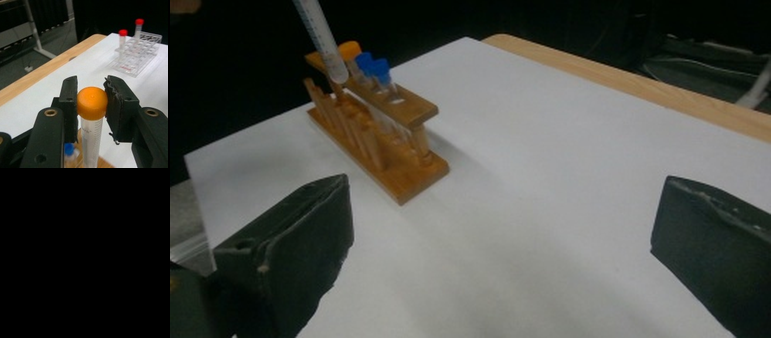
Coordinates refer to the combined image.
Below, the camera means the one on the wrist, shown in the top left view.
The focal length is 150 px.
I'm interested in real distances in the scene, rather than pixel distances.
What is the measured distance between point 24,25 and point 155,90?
5.521 feet

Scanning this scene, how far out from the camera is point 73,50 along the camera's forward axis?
66.7 centimetres

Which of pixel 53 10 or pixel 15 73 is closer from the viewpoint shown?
pixel 15 73

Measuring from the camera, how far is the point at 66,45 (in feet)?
6.596

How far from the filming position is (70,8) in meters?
2.626

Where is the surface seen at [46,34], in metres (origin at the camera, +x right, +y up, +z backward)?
(-0.599, 0.798, -2.391)

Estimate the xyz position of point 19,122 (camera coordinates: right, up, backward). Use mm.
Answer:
(-160, -95, -371)

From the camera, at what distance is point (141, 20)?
472mm

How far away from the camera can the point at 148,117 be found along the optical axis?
68 mm

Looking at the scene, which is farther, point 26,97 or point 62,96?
point 26,97

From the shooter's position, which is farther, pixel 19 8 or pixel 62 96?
pixel 19 8

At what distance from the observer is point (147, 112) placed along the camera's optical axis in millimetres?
72

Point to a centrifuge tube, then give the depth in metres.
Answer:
[92,129], 0.099 metres

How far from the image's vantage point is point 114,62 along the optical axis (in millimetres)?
537

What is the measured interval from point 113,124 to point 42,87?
0.405 m

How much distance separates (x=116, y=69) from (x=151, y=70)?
0.108 meters

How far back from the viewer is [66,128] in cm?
7.9

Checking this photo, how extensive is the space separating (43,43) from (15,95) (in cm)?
181.6
